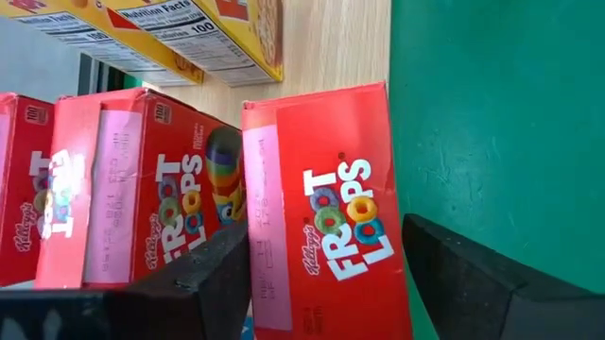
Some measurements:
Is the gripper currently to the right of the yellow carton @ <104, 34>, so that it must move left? yes
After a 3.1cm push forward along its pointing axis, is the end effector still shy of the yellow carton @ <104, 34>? yes
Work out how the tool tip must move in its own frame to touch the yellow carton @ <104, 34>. 11.5cm to the left, 6.9cm up, 7.6cm forward
